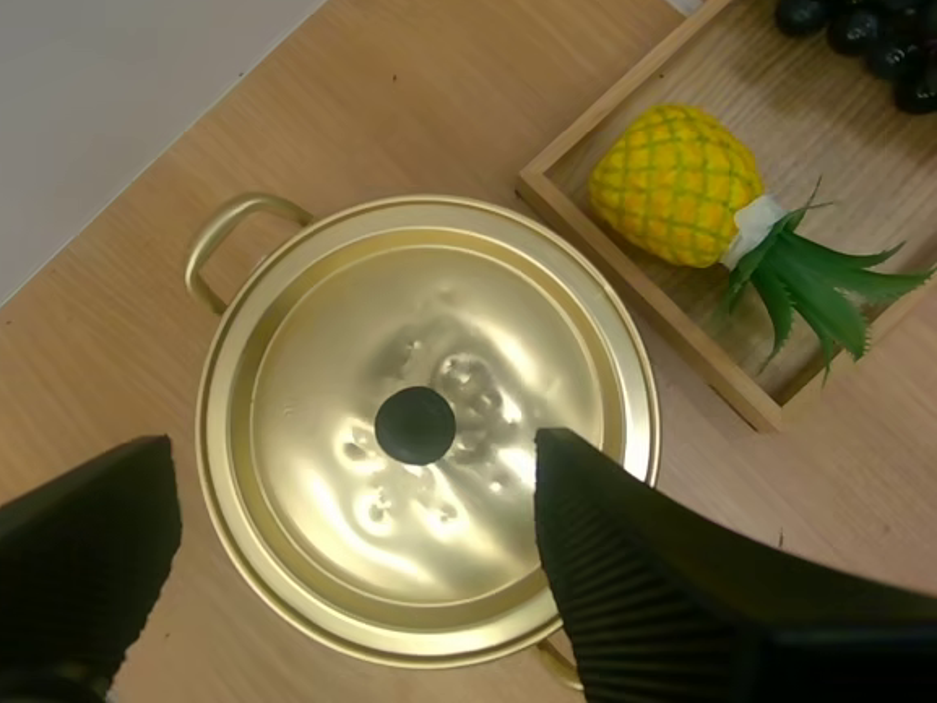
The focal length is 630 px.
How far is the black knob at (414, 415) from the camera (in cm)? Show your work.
Physical size: about 2.5 cm
Opposite edges: (414, 387), (414, 465)
Size in the image = 465 - 387 = 78 px
Depth = focal length * physical size / size in the image = 630 * 2.5 / 78 = 20.2 cm
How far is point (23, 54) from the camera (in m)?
0.237
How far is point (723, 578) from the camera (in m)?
0.062
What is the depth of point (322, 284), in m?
0.247
